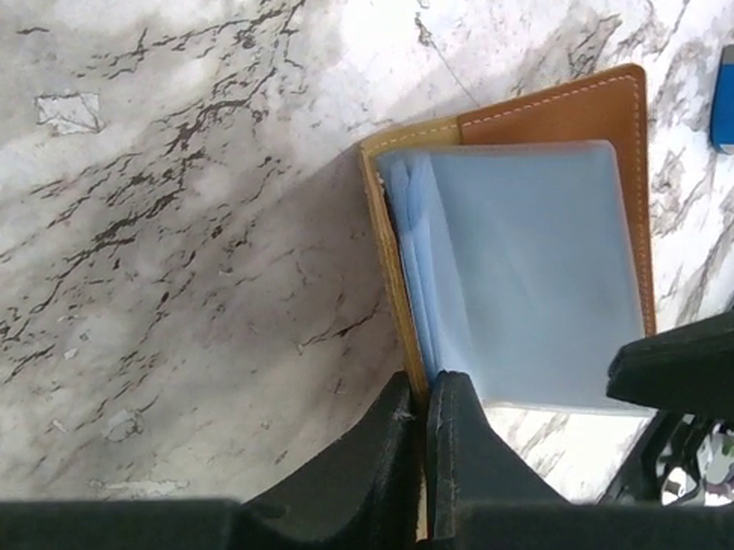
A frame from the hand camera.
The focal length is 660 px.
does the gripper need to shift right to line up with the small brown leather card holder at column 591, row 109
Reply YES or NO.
YES
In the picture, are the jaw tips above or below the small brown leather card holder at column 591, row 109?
below
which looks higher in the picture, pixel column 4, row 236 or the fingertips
pixel column 4, row 236
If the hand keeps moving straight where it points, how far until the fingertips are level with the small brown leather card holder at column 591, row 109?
3.0 inches
